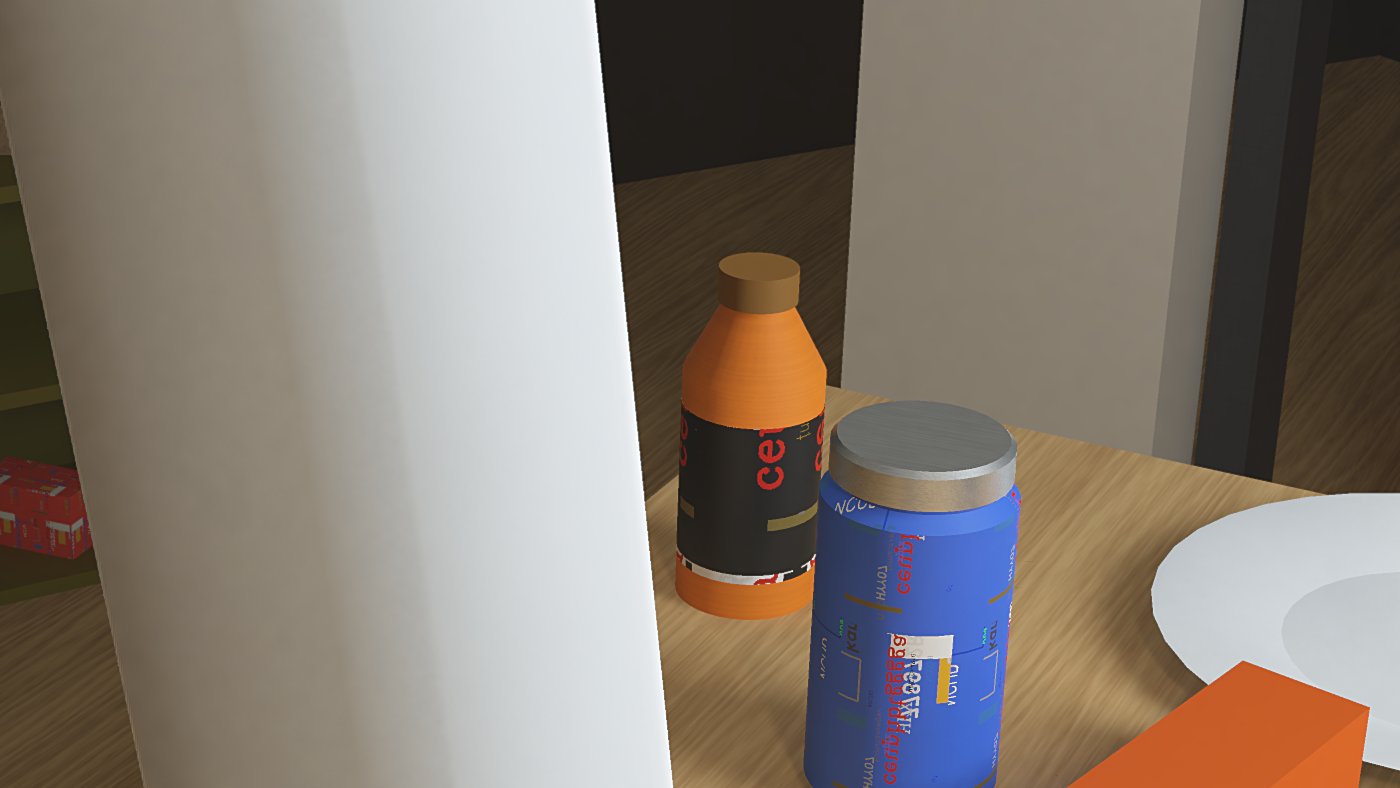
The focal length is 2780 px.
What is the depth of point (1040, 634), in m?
1.051
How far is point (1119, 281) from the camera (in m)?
2.644
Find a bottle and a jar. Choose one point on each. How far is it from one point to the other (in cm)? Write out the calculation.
Bottle: pixel (750, 448), depth ≈ 102.5 cm
Jar: pixel (911, 599), depth ≈ 88.3 cm
Offset across the image ≈ 6.6 cm
Depth offset = 102.5 - 88.3 = 14.2 cm
Distance = sqrt(offset across the image^2 + depth offset^2) = sqrt(6.6^2 + 14.2^2) = 15.7 cm
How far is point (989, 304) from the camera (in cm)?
271.3
